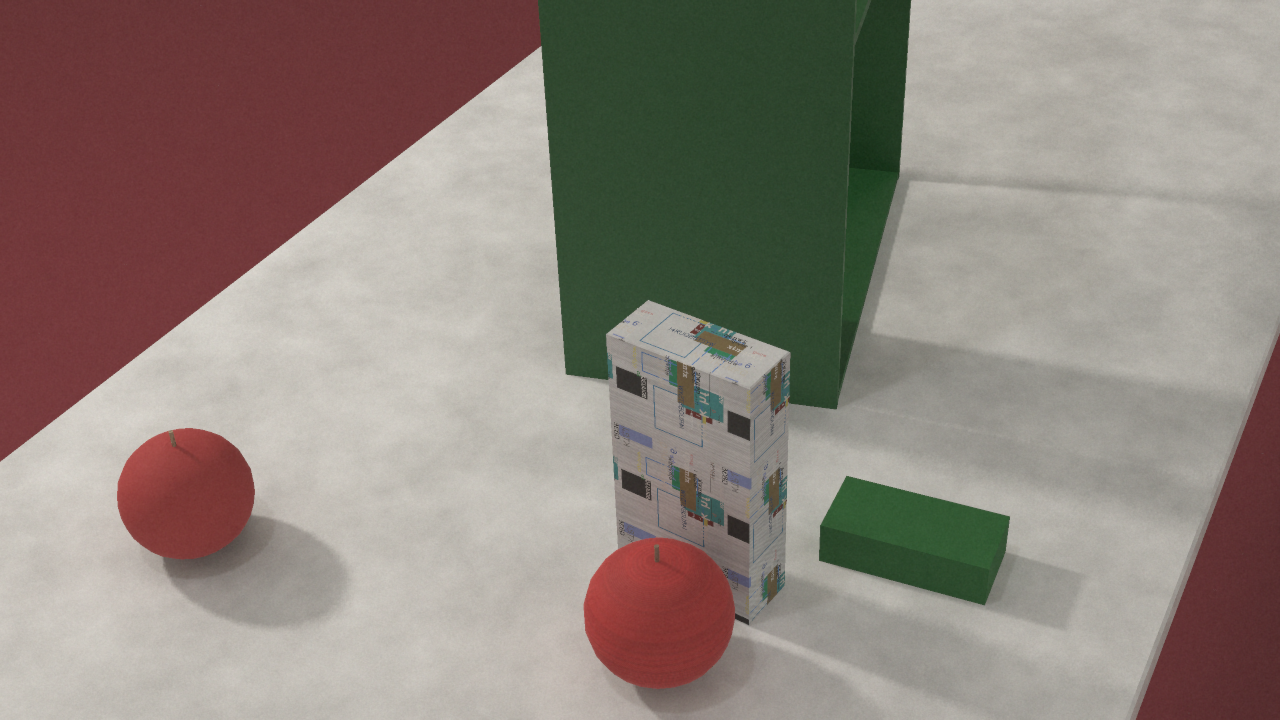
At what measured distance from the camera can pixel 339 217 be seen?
1.269 metres

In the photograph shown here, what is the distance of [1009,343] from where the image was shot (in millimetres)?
1104

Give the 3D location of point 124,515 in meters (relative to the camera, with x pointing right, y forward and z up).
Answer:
(-0.291, 0.926, -0.088)

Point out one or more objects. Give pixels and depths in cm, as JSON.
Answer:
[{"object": "block", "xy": [914, 539], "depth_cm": 90.9}]

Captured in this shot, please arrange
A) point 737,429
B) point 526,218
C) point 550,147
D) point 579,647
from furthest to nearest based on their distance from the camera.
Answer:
1. point 526,218
2. point 550,147
3. point 579,647
4. point 737,429

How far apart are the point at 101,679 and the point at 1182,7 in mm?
1143

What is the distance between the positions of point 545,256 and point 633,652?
1.492ft

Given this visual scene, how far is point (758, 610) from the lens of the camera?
0.901 meters

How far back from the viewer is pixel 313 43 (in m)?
3.140

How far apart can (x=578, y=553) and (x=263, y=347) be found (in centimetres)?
31.2

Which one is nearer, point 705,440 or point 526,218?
point 705,440

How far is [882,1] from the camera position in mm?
1206

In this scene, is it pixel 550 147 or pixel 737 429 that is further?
pixel 550 147

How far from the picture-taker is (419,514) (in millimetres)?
982

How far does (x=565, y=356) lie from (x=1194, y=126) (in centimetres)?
59.6

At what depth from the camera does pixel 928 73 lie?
4.714 feet

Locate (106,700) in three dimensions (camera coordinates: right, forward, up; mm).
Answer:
(-283, 868, -180)

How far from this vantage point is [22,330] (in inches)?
93.39
